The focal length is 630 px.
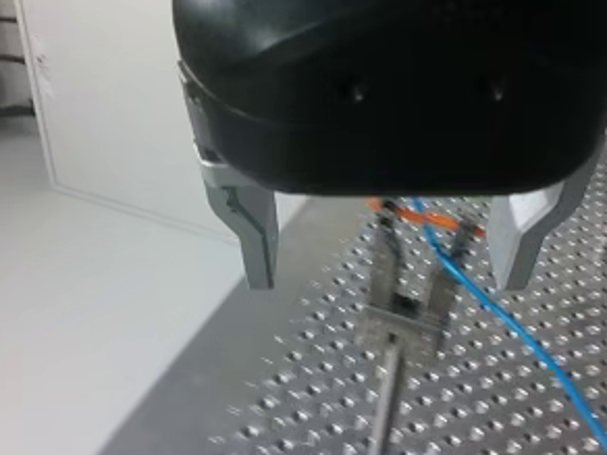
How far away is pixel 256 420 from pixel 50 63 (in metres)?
1.387

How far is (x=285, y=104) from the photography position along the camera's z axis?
0.083 metres

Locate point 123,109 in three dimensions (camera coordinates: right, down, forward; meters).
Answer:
(-0.417, -0.275, 1.499)

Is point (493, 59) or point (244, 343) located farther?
point (244, 343)

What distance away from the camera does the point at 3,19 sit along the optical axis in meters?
1.751

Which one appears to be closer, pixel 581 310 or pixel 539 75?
pixel 539 75

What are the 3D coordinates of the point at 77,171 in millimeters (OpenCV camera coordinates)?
(-578, -144, 1663)

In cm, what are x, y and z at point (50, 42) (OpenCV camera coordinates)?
(-57.3, -42.1, 148.1)

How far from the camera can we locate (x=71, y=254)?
152.9cm

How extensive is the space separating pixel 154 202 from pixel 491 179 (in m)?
1.579

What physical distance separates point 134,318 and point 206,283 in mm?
186

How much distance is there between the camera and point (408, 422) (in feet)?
1.130

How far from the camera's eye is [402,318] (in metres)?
0.228

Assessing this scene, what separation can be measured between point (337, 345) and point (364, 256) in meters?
0.094

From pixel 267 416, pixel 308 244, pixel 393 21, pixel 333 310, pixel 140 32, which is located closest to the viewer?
pixel 393 21

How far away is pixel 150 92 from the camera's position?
1443 millimetres

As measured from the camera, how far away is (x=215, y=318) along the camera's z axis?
403 mm

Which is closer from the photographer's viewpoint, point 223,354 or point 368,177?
point 368,177

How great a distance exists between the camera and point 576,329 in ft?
1.367

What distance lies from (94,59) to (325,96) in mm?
1500

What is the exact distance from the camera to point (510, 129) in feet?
0.278

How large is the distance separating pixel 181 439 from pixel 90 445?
0.884 meters

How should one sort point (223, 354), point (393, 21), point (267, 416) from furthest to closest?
1. point (223, 354)
2. point (267, 416)
3. point (393, 21)
